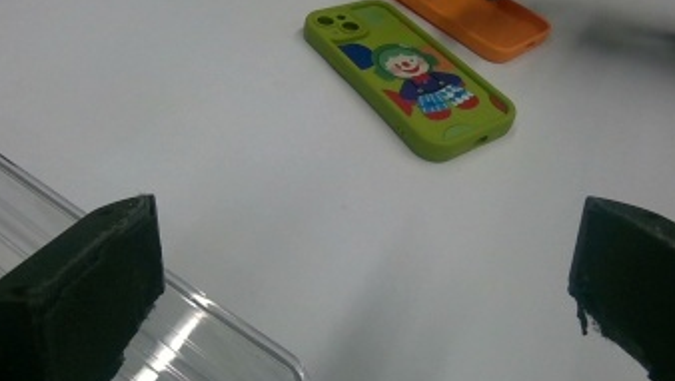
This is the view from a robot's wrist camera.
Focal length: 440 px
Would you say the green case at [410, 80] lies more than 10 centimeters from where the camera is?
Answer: yes
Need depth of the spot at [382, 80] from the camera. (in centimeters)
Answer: Roughly 27.0 centimeters.
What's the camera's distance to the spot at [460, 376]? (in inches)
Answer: About 6.9 inches.
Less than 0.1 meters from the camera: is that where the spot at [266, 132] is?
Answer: no
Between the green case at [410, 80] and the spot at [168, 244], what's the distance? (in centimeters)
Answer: Estimated: 17.3 centimeters.
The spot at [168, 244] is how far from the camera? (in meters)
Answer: 0.196 meters from the camera.
